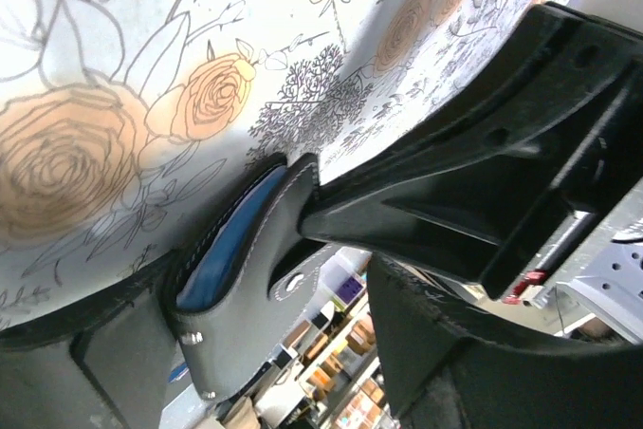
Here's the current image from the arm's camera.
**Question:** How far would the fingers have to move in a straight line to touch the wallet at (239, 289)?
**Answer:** It measures 26 mm.

